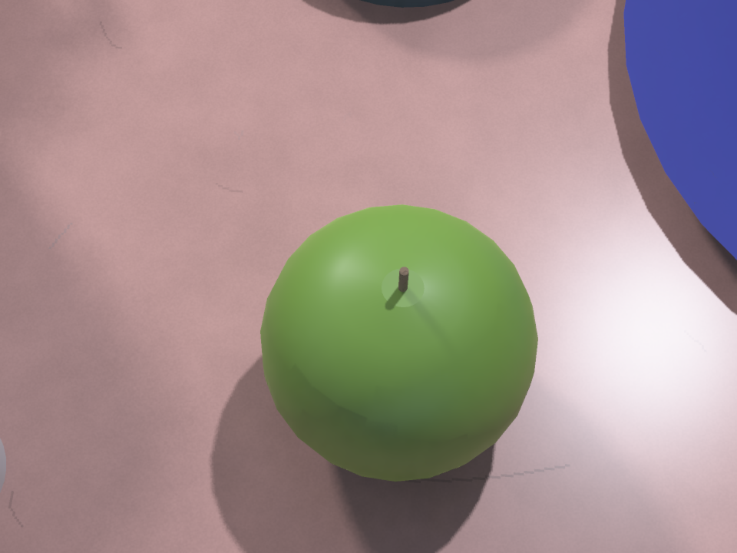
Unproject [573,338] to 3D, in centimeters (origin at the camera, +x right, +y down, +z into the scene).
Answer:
(6.5, 2.0, 46.3)

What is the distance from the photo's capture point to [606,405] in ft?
1.49

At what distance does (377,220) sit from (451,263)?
0.084 ft

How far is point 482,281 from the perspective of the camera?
396 millimetres

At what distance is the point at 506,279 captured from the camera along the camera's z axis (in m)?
0.40

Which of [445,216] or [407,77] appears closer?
[445,216]

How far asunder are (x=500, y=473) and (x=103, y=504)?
12.0 cm

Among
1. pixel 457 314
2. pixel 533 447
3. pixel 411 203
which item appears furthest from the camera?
pixel 411 203

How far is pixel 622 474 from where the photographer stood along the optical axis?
0.44 meters

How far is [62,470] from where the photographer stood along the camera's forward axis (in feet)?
1.45

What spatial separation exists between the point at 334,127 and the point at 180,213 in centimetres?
6.1

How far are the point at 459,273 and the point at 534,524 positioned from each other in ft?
0.30

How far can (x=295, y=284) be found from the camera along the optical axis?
402 millimetres

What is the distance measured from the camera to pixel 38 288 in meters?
0.47

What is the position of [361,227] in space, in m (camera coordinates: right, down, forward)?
(-0.002, -0.013, 0.404)

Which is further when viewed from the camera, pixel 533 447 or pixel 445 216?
pixel 533 447

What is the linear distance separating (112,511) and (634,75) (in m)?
0.22

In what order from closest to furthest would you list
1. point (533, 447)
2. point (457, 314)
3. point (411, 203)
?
point (457, 314) → point (533, 447) → point (411, 203)

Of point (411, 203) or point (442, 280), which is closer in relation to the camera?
point (442, 280)

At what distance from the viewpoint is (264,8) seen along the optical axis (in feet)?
1.70

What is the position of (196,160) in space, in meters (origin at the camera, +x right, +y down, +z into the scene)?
(-0.058, -0.039, 0.490)

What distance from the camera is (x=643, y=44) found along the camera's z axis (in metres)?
0.49
